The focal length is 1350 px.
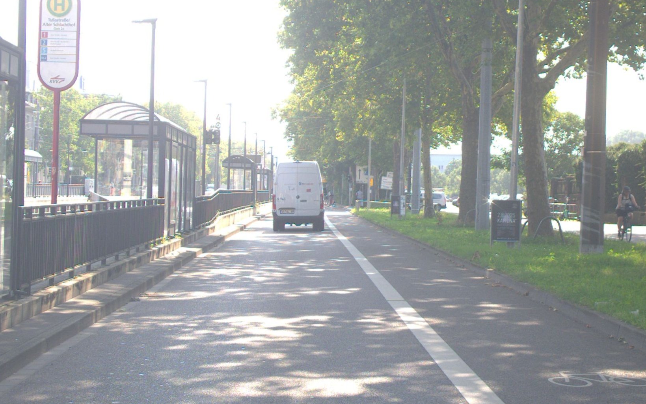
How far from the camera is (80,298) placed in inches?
642

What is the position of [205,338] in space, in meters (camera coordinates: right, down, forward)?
(-1.16, 1.34, 13.32)

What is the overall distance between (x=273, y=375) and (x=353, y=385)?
2.44 feet

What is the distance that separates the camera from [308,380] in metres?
10.5

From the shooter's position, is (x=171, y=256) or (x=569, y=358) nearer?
(x=569, y=358)

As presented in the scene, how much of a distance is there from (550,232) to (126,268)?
17678 mm

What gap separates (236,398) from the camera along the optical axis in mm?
9696

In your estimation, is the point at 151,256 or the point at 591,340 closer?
the point at 591,340

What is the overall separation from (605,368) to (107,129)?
753 inches

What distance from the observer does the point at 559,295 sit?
17.6m

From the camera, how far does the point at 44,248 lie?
48.2ft

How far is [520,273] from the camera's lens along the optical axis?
21558 mm

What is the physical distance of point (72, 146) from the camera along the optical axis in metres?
17.8

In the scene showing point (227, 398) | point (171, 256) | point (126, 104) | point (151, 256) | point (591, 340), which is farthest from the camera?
point (126, 104)

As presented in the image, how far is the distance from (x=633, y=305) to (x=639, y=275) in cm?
577

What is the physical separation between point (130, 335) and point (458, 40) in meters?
38.3

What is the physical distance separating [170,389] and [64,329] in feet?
11.1

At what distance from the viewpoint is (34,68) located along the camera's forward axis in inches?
568

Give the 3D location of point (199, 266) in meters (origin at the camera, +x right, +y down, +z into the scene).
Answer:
(-2.34, 1.20, 25.58)

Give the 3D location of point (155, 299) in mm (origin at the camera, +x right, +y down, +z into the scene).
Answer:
(-2260, 1301, 18198)

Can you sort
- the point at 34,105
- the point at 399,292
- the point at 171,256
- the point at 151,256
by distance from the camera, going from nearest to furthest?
the point at 34,105
the point at 399,292
the point at 151,256
the point at 171,256

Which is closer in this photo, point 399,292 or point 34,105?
point 34,105

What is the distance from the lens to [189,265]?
82.6 ft
